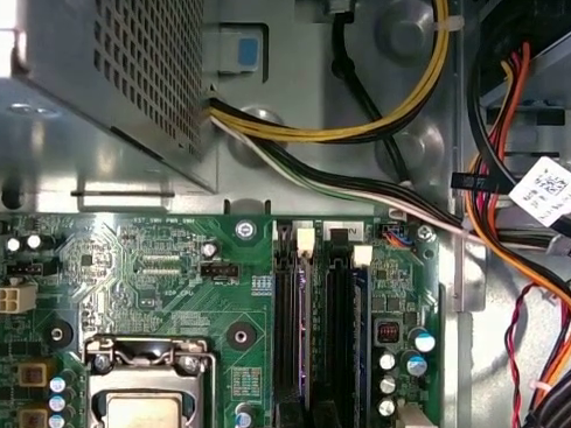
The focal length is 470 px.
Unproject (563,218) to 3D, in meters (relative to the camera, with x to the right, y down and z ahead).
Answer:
(0.070, 0.001, 0.117)

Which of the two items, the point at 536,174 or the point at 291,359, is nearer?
the point at 536,174

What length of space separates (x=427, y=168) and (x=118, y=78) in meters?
0.151

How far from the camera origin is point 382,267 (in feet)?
0.617

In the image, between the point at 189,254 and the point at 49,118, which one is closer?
the point at 49,118

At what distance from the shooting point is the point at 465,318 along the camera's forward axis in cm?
19.7

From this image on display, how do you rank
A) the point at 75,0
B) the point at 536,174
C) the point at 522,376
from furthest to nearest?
the point at 522,376 > the point at 536,174 > the point at 75,0

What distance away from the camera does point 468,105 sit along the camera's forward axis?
13.1cm

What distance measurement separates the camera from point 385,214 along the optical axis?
190mm

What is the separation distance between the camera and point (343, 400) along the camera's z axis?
17.5cm

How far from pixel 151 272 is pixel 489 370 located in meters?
0.149

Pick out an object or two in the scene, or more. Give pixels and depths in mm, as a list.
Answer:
- processor socket (144, 418): 178 mm
- ram (306, 335): 176 mm

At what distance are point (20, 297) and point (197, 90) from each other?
4.16 inches

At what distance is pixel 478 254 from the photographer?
19.3cm

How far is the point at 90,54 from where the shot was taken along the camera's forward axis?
0.215 feet

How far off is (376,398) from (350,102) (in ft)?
0.399

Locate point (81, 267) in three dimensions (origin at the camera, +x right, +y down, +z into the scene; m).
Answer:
(-0.083, 0.022, 0.186)

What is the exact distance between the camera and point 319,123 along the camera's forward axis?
20.0cm
